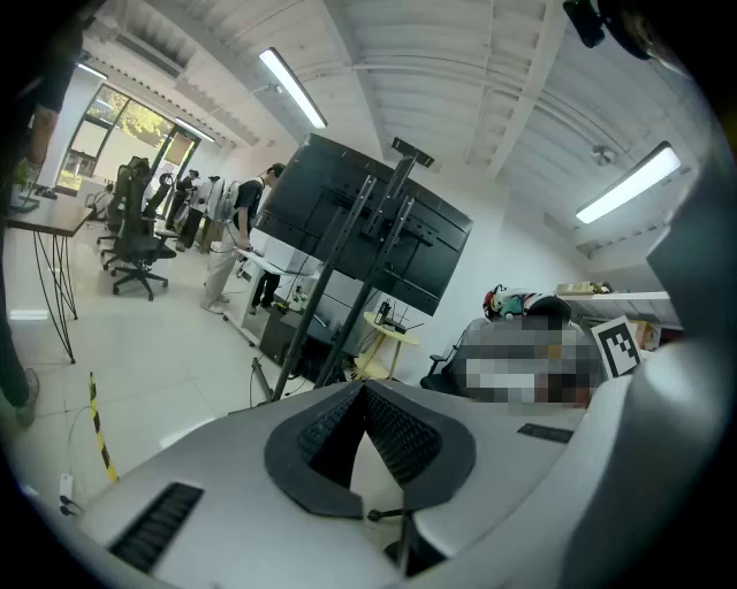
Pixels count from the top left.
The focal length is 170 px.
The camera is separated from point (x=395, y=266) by 97cm.
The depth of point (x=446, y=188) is 183cm.
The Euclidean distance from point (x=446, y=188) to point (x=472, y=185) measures 36cm.
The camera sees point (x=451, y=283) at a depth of 179cm.
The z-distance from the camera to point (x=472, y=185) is 176cm.
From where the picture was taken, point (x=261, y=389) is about 105cm away.
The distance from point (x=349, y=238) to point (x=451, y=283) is 139cm.
